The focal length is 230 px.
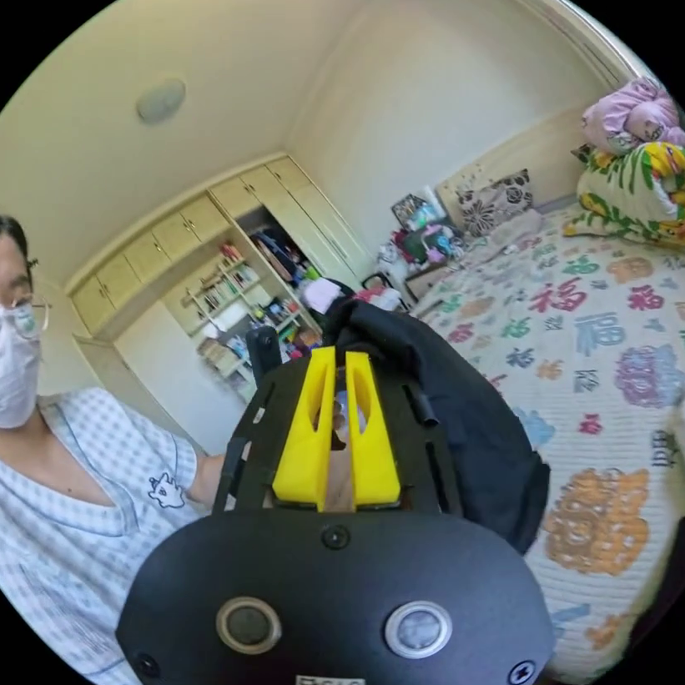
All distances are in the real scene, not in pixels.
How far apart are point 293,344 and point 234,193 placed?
1.991 meters

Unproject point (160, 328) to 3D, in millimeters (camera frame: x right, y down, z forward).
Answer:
(-2262, -207, 2411)

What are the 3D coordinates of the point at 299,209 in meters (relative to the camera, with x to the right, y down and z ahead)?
(-0.532, -1.690, 2.690)

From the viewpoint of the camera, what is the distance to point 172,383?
241.2 cm

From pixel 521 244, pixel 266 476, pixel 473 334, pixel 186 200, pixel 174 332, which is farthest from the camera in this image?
pixel 174 332

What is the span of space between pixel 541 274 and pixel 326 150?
2.749 meters

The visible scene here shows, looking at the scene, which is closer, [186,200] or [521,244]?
[521,244]

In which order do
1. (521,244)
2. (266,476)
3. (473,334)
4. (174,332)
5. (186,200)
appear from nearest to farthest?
(266,476) → (473,334) → (521,244) → (186,200) → (174,332)

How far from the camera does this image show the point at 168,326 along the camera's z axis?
8.065 ft

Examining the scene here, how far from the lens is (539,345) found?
538mm

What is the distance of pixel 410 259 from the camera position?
2319 mm

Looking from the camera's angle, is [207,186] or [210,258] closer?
[207,186]

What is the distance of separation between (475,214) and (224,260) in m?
2.806

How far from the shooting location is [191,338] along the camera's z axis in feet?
8.444

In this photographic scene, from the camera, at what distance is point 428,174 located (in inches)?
74.25

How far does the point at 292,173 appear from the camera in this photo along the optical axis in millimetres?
2648

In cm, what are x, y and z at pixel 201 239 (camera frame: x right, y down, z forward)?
(-154.7, -115.1, 219.4)

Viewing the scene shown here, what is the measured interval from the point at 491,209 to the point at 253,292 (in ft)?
8.989

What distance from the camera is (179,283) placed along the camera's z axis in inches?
99.42

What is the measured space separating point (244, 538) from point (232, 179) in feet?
10.727

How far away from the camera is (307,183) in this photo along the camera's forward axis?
9.018 ft

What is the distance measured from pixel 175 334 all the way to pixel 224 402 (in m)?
1.062

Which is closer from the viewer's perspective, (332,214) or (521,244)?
(521,244)
